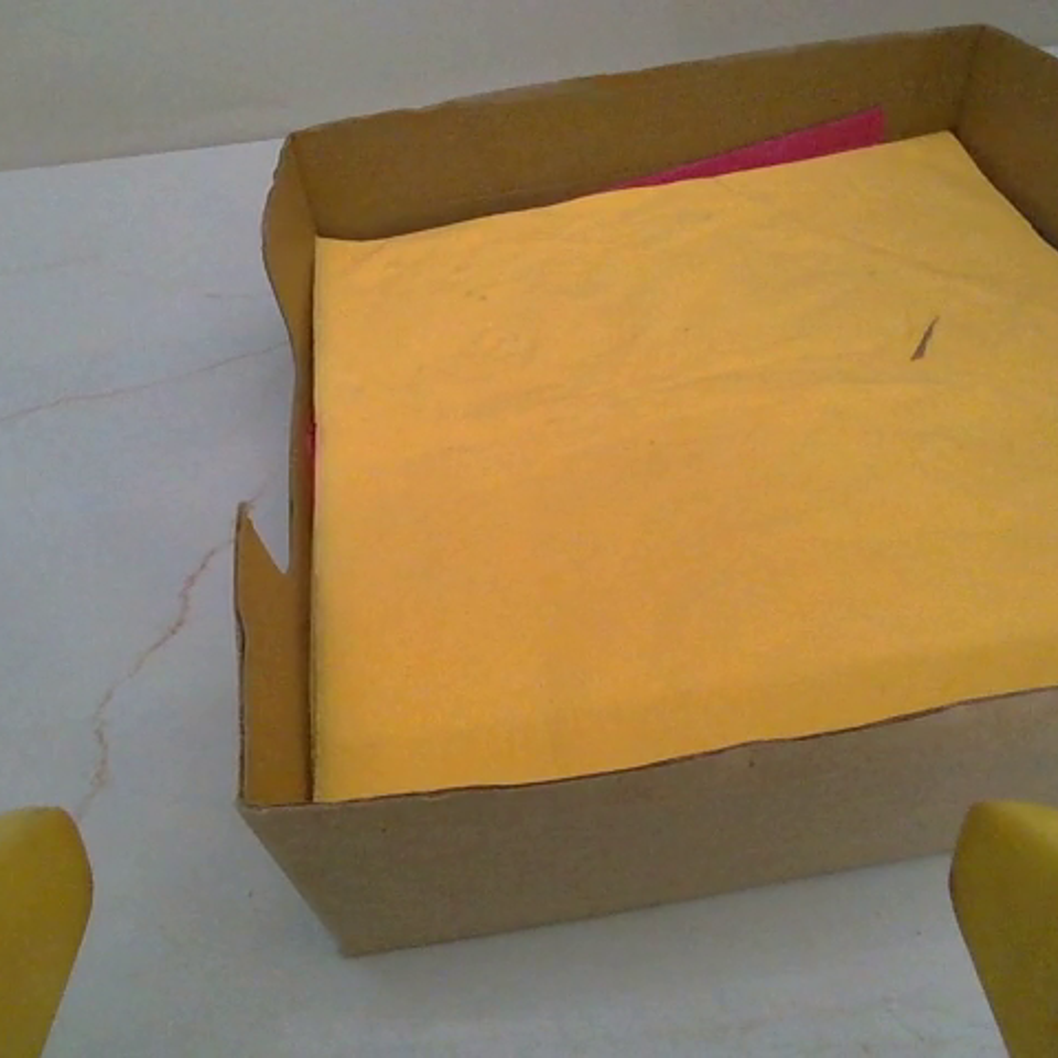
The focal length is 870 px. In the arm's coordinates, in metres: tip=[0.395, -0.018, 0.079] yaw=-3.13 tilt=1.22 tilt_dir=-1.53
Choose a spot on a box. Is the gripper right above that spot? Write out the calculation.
Box: at (419, 869)
Going straight down, the gripper lands at: (545, 1018)
Offset right in the image: about -0.016 m
Offset up in the image: about 0.010 m
Image right, in the arm's axes = (cos(yaw), sin(yaw)) = (cos(-3.13), sin(-3.13)) = (-1.000, -0.012)
Image up, in the arm's axes = (-sin(yaw), cos(yaw)) = (0.012, -1.000)
Move = offset right * image right + offset up * image up = -0.016 * (-1.000, -0.012) + 0.010 * (0.012, -1.000) = (0.016, -0.010) m
Goal = tip + move = (0.395, -0.018) + (0.016, -0.010) = (0.411, -0.028) m
Length of the move = sqrt(0.016^2 + (-0.010)^2) = 0.019 m
Lined up (within 0.02 m)? 0.019 < 0.02, so yes
